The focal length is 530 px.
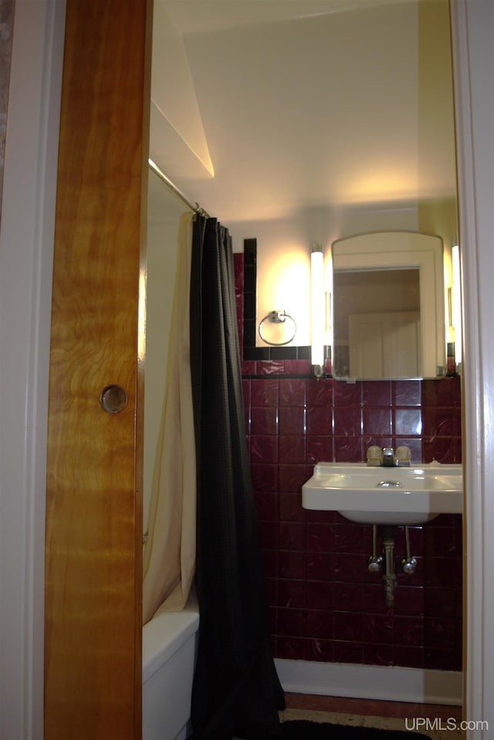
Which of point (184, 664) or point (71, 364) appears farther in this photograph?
point (184, 664)

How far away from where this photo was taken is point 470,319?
86cm

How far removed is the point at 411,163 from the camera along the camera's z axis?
7.02 feet

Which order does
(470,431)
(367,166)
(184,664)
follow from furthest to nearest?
(367,166) > (184,664) > (470,431)

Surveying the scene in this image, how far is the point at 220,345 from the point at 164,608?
3.12 ft

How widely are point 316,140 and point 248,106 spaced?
30 cm

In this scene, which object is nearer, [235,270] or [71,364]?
[71,364]

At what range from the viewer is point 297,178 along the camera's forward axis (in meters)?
2.24

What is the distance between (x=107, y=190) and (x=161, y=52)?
44.0 inches

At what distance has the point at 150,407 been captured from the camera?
258 cm

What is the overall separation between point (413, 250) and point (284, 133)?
72cm

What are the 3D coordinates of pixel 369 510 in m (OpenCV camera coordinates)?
(0.40, 0.46, 1.75)

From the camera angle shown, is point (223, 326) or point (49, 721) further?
point (223, 326)

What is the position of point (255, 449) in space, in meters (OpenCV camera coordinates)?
(0.04, 0.35, 2.32)

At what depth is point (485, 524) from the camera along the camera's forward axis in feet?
2.71

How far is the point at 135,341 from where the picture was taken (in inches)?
37.6

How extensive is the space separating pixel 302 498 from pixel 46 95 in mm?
1388

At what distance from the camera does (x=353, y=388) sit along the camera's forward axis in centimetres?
225

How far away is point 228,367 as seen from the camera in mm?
2045

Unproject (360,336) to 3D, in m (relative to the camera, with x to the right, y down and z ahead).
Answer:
(0.48, -0.14, 2.27)

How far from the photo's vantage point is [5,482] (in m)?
0.92

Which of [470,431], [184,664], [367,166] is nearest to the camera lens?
[470,431]

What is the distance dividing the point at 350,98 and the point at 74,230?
4.65 ft
